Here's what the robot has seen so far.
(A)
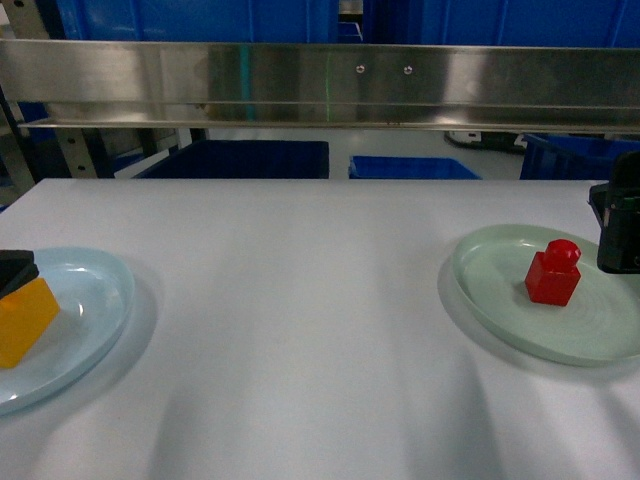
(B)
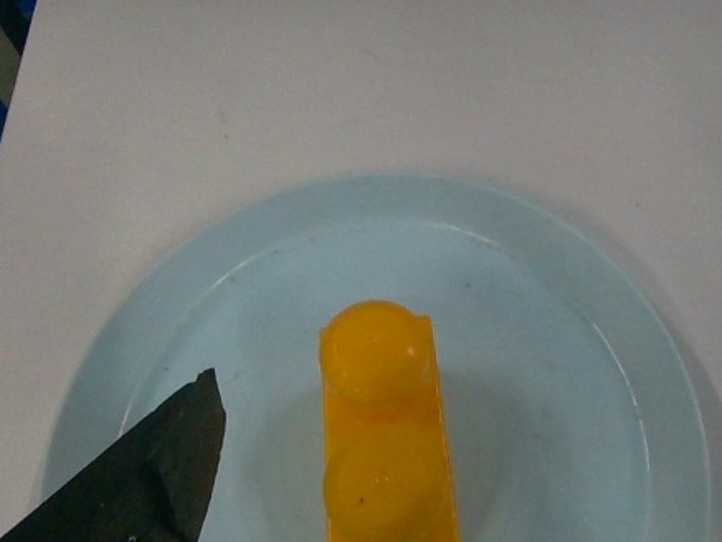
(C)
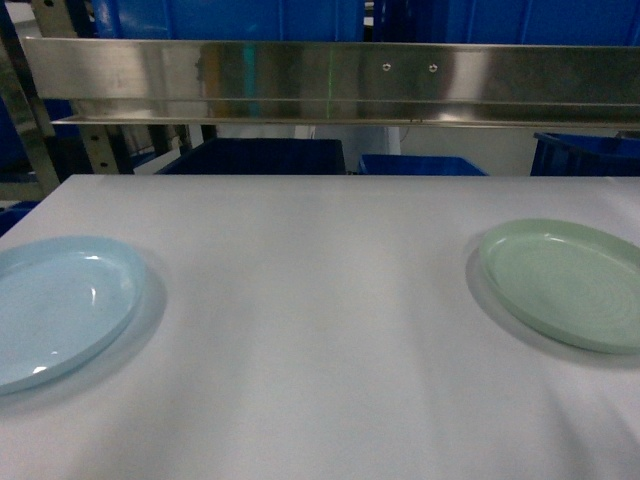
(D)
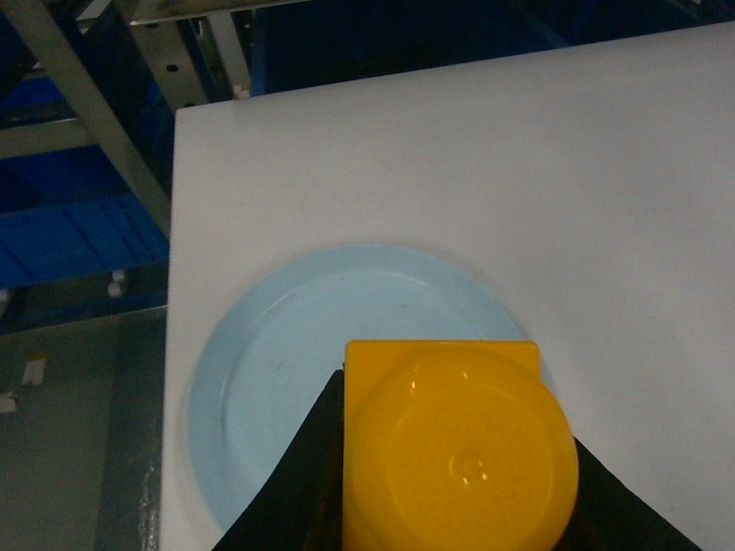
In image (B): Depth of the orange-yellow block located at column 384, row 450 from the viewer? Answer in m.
0.144 m
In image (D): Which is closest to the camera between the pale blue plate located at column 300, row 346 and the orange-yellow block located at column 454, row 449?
The orange-yellow block
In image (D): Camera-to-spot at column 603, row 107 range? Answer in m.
0.373 m
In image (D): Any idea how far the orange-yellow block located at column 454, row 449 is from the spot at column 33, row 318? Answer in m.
1.007 m
